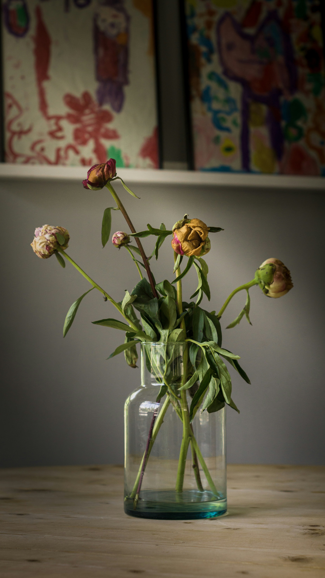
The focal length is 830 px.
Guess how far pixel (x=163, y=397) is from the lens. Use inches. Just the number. 39
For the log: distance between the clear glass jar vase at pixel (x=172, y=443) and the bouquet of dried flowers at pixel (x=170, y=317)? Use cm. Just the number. 15
